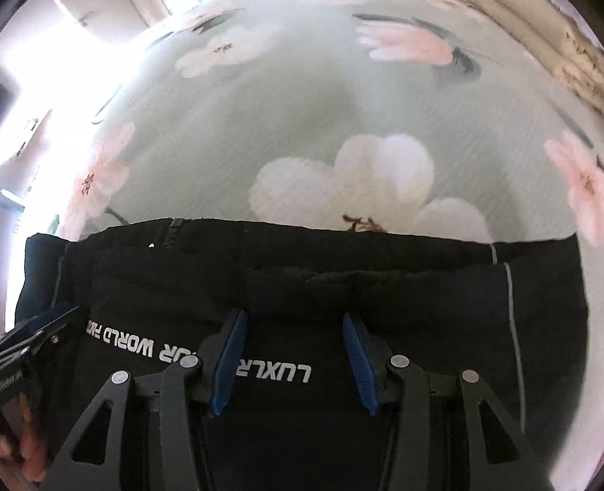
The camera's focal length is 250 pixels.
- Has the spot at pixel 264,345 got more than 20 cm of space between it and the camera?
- No.
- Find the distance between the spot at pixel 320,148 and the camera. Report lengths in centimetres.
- 20.2 cm.
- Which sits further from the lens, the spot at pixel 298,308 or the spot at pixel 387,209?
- The spot at pixel 387,209.
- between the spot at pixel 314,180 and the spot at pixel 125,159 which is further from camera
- The spot at pixel 125,159.
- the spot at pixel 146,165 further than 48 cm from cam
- No.
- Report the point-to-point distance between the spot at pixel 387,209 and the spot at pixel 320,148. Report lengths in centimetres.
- 7.8 cm.
